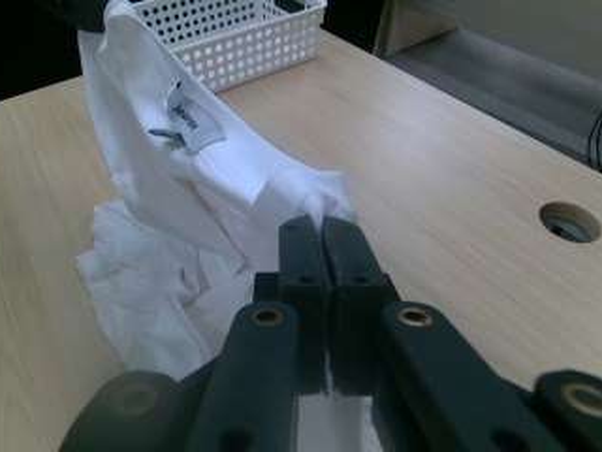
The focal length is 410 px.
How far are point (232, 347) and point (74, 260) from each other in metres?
0.335

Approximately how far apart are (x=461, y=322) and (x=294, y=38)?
1.355 feet

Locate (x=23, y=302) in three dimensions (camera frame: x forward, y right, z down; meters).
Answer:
(0.313, -0.221, 0.061)

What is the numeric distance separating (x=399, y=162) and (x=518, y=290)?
168 millimetres

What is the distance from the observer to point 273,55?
534 mm

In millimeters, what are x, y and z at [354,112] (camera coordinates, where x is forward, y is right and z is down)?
(491, 63, -136)

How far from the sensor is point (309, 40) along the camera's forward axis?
552 millimetres

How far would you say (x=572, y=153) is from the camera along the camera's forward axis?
1419mm

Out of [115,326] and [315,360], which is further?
[115,326]

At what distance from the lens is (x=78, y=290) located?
321 millimetres

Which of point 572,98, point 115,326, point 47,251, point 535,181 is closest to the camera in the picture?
point 115,326

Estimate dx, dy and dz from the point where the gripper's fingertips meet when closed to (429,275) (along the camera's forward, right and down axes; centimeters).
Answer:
(21.9, 9.9, 3.3)

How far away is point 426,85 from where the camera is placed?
1.735ft

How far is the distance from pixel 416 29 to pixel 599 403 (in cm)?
215.1

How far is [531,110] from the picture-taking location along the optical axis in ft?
5.260

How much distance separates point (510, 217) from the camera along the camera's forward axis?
37.5 cm

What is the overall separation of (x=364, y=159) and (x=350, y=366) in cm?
36.9

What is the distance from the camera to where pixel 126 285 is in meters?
0.317

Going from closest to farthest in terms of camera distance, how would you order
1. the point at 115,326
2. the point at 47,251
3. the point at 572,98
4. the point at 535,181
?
the point at 115,326
the point at 47,251
the point at 535,181
the point at 572,98

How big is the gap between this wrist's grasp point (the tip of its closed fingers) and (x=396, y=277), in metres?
0.231

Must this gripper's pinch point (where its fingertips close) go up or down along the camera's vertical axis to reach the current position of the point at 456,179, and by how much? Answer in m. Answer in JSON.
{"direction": "up", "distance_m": 0.052}

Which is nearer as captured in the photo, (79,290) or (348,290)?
(348,290)

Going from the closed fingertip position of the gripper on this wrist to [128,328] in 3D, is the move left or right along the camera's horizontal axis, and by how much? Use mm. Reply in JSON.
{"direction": "left", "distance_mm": 130}

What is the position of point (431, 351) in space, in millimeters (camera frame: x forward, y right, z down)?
(63, 20, 19)

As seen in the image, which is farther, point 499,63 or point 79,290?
point 499,63

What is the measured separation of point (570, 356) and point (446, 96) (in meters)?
0.336

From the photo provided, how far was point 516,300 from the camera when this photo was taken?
318mm
